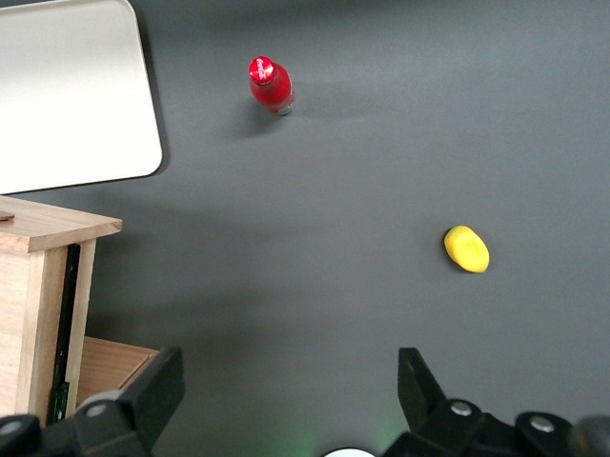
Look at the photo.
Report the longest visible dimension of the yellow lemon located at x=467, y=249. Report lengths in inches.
About 3.3in.
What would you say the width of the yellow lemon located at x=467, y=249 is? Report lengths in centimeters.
About 5.3cm.
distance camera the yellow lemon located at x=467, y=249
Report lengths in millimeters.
About 575mm.
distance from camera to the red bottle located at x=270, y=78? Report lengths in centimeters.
About 39.7cm.
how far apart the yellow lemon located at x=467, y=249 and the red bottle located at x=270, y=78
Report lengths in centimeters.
About 39.3cm.
